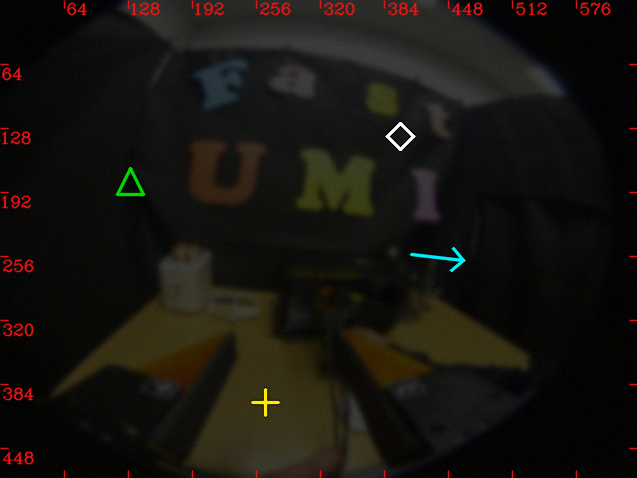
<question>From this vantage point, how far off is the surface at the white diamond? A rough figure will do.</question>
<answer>It's roughly 91 centimetres from the lens.</answer>
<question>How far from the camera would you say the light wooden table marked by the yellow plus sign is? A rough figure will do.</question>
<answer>27 centimetres from the camera.</answer>
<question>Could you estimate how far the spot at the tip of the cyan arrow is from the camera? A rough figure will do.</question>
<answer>101 centimetres from the camera.</answer>
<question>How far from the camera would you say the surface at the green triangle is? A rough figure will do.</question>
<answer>59 centimetres or so.</answer>
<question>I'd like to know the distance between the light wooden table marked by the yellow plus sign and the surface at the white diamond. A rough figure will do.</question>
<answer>~118 centimetres</answer>
